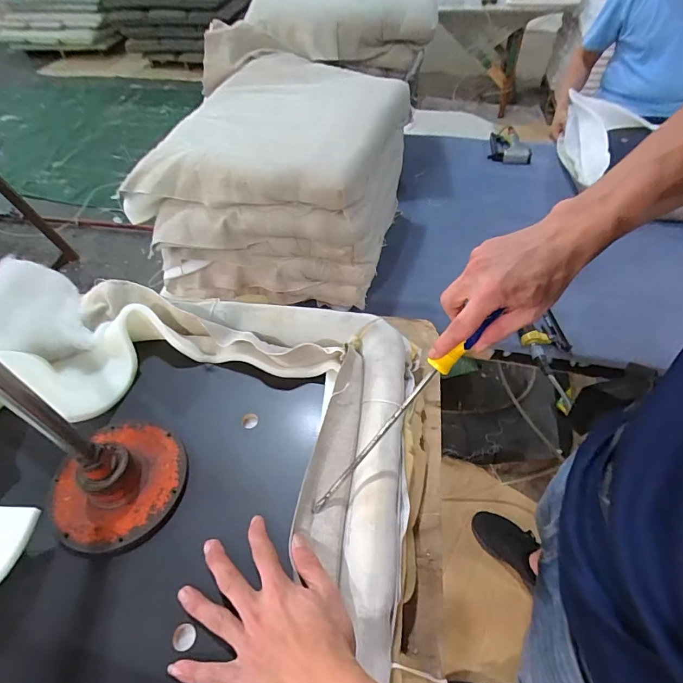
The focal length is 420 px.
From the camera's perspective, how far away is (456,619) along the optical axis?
1.052 meters

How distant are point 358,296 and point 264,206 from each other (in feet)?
0.994

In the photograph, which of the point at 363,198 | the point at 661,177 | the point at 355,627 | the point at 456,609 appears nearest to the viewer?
the point at 661,177

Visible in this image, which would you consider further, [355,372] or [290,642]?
[355,372]

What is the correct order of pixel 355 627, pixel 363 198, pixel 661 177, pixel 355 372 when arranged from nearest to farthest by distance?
pixel 661 177
pixel 355 627
pixel 355 372
pixel 363 198

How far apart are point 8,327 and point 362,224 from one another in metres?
0.592

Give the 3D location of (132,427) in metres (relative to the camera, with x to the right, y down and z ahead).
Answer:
(-0.249, 0.103, 0.499)

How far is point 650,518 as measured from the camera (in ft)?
0.963

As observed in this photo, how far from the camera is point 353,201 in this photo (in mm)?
801

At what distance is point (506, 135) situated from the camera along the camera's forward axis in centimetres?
151.5

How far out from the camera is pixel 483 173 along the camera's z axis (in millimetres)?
1426

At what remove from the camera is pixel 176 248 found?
0.944 meters

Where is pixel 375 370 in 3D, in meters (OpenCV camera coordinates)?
(0.044, 0.036, 0.534)

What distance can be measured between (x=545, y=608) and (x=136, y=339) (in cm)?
61.7

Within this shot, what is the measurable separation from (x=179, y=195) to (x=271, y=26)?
0.572 meters

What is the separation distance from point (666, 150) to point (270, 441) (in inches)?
18.52

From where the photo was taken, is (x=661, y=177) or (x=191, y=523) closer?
(x=661, y=177)

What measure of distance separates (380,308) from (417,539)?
0.686 metres

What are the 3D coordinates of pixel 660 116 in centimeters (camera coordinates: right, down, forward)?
(115.0, -81.2, 151.0)

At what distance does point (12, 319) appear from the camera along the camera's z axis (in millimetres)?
518

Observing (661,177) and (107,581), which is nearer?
(661,177)

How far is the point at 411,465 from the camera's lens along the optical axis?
0.495m

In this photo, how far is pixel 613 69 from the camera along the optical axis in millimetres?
1472
